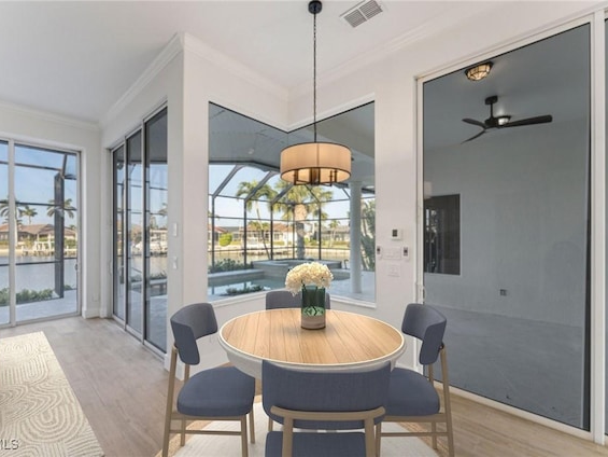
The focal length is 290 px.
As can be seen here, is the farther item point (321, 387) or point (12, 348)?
point (12, 348)

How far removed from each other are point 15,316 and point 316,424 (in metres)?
5.29

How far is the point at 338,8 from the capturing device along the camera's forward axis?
2451 mm

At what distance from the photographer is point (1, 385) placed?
2511 millimetres

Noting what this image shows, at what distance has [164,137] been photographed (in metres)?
3.27

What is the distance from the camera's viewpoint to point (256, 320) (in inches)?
79.0

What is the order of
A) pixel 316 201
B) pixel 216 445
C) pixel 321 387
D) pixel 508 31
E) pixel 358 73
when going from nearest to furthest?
pixel 321 387 < pixel 216 445 < pixel 508 31 < pixel 358 73 < pixel 316 201

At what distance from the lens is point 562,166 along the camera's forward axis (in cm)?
228

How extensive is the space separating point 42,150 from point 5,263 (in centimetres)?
183

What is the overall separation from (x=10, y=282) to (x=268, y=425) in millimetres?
4668

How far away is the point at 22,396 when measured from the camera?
2.37m

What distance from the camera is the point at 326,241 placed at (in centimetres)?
413

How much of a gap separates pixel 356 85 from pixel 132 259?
3.74 metres

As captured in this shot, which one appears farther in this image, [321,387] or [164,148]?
[164,148]

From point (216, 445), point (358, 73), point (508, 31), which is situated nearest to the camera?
point (216, 445)

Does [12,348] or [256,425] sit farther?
[12,348]

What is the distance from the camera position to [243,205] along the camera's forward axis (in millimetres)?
3820

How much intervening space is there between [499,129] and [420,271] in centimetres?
137

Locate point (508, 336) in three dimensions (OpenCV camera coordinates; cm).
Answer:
(176, 94, 264)

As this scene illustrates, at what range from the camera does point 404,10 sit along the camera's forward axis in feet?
8.25

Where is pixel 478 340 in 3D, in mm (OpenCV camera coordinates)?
(1699, 1093, 2965)

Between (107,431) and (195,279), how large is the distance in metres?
1.30

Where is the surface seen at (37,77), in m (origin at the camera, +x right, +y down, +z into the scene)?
(-3.18, -1.80, 3.30)
